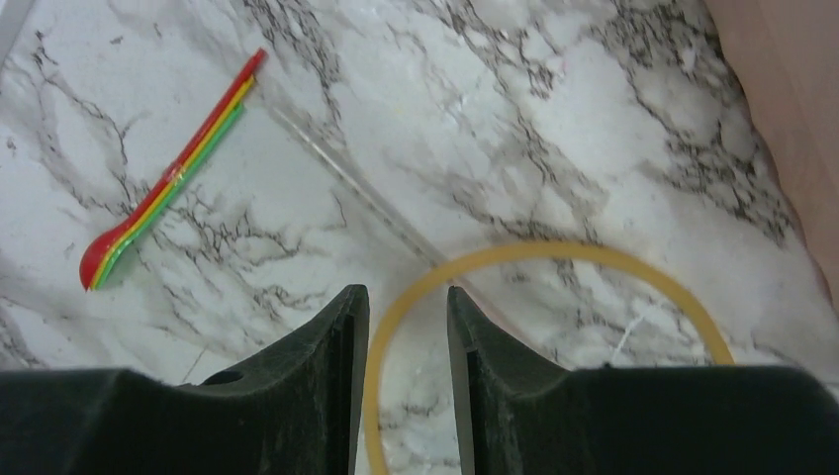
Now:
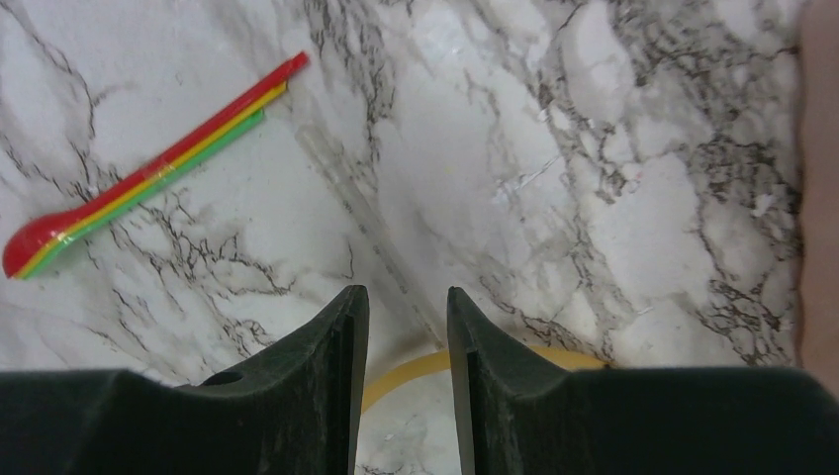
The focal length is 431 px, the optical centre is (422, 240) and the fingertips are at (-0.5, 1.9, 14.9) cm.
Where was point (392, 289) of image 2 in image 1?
[379, 225]
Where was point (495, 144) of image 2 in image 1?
[430, 76]
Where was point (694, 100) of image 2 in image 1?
out of view
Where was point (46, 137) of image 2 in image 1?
[95, 172]
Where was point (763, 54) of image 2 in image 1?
out of view
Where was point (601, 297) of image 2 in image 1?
[568, 186]
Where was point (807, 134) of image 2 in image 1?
out of view
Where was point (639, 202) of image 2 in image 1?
[572, 89]
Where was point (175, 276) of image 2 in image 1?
[207, 262]
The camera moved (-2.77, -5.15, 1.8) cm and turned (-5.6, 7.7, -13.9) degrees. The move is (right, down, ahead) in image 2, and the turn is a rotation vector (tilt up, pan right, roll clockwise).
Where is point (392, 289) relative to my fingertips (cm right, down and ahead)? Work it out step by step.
In image 1: (379, 225)
Lens distortion: small
Corrected for the turn = (379, 225) rotated by (5.6, -7.7, 13.9) degrees = (329, 165)
Disparity in y = 165 - 289 = -124 px
Pixels from centre = 165 - 240 = -75 px
Depth = (focal length * move down - pixels from centre * move ahead) / disparity = (431 * (-5.15) - (-75) * 1.8) / (-124) = (-2219.65 - (-135)) / (-124) = -2084.65 / (-124) = 16.8 cm
Right of the camera = (x - centre x) * depth / focal length = (392 - 422) * 16.8 / 431 = -1.2 cm
Down from the camera = (y - centre y) * depth / focal length = (289 - 240) * 16.8 / 431 = 1.9 cm
From the fingertips = (right, down, depth) - fingertips = (-1.2, 1.9, 16.8) - (-0.5, 1.9, 14.9) = (-0.7, 0.0, 1.9) cm
Between the fingers? maybe
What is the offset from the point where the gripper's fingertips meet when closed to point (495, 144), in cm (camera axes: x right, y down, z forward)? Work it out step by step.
In image 1: (430, 76)
Lens distortion: small
Corrected for the turn = (430, 76) rotated by (5.6, -7.7, 13.9) degrees = (418, 26)
Disparity in y = 26 - 144 = -118 px
Pixels from centre = 26 - 240 = -214 px
Depth = (focal length * move down - pixels from centre * move ahead) / disparity = (431 * (-5.15) - (-214) * 1.8) / (-118) = (-2219.65 - (-385.2)) / (-118) = -1834.45 / (-118) = 15.5 cm
Right of the camera = (x - centre x) * depth / focal length = (495 - 422) * 15.5 / 431 = 2.6 cm
Down from the camera = (y - centre y) * depth / focal length = (144 - 240) * 15.5 / 431 = -3.5 cm
From the fingertips = (right, down, depth) - fingertips = (2.6, -3.5, 15.5) - (-0.5, 1.9, 14.9) = (3.1, -5.4, 0.6) cm
Between the fingers? no
